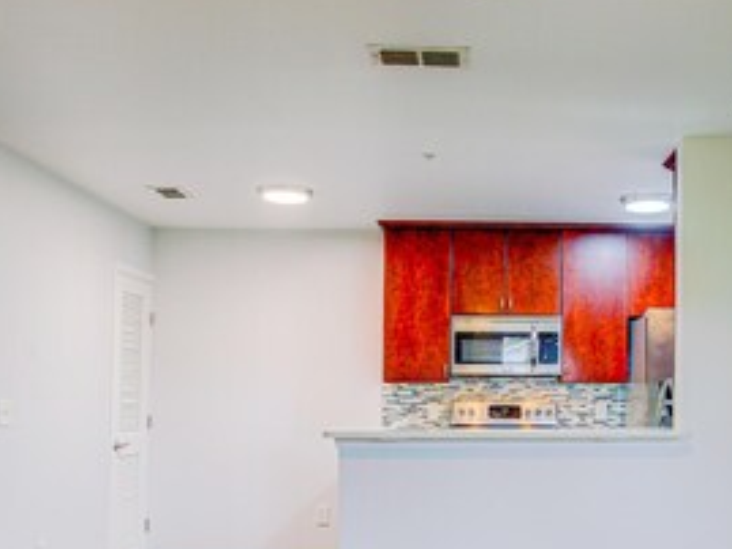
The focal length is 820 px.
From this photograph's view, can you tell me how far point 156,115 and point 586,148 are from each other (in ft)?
6.36

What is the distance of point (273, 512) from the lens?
5.94 metres

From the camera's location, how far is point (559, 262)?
548cm

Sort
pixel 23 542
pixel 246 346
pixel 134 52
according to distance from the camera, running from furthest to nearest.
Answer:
pixel 246 346
pixel 23 542
pixel 134 52

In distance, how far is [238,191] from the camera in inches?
202

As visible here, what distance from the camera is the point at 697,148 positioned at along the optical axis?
3.70 meters

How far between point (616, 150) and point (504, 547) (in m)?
1.98

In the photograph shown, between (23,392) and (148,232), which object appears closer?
(23,392)

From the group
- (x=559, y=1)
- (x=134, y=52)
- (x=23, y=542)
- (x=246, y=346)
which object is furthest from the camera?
(x=246, y=346)

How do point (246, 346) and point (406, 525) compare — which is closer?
point (406, 525)

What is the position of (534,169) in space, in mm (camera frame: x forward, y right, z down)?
(4328, 904, -547)

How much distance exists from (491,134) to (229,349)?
306 centimetres

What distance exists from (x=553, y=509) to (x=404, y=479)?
70cm

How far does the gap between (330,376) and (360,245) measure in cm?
98

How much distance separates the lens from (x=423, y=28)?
9.19ft

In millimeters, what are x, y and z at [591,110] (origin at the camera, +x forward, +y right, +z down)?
(3434, 959, -688)

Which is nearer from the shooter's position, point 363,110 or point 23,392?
point 363,110

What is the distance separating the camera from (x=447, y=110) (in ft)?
11.6

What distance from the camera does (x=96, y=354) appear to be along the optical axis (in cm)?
534

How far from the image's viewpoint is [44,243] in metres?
4.81

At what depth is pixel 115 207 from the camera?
5.68 metres

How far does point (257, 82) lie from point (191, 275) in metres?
3.13

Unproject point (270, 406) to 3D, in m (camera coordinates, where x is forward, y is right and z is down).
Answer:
(6.06, -0.66, 0.97)
